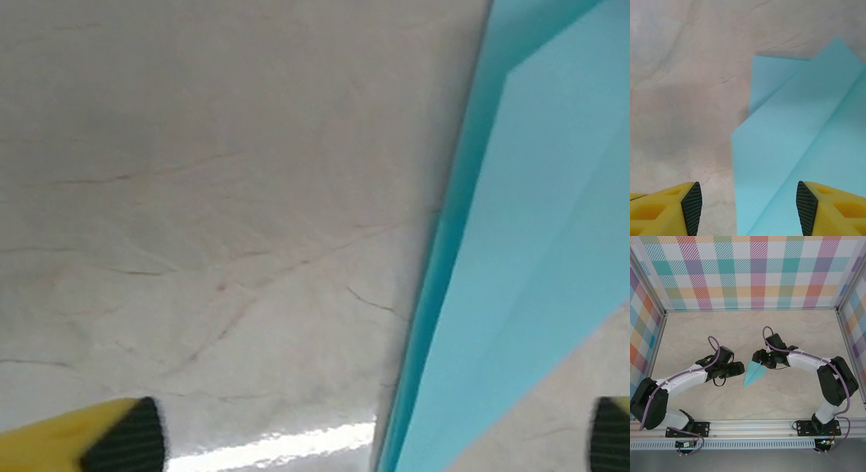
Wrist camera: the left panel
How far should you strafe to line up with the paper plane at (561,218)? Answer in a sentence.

The left/right gap between the gripper fingers and the paper plane at (561,218) measures 62 mm right.

